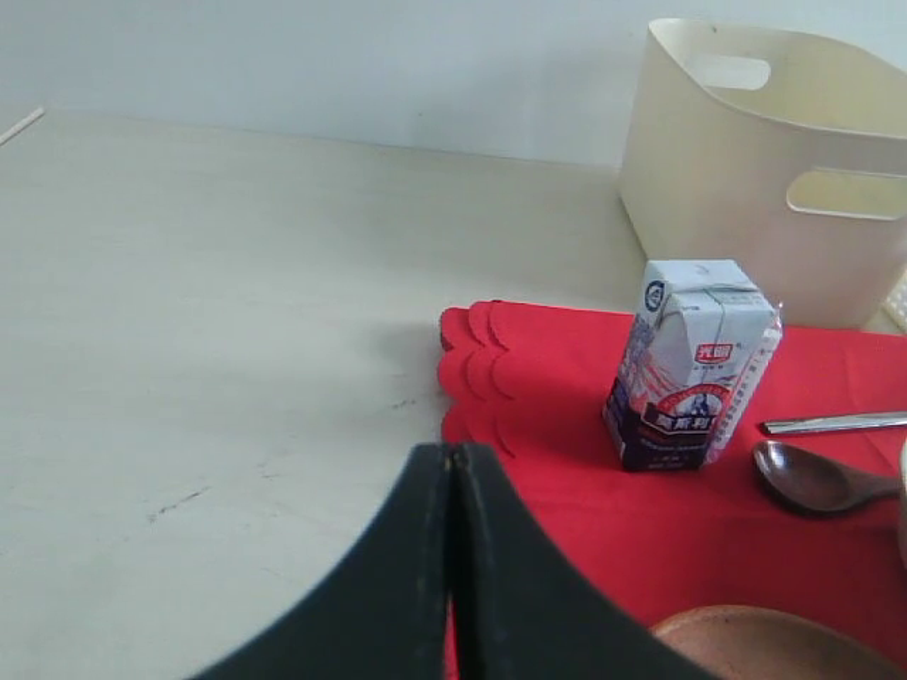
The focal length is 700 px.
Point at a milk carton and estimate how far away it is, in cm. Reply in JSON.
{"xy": [693, 361], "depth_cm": 30.3}
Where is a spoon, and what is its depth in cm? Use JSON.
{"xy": [815, 480], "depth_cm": 35.2}
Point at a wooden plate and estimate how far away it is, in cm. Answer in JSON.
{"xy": [773, 645], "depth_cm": 27.7}
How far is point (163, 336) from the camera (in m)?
0.418
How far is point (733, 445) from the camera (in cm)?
37.1
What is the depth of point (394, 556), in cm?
8.1
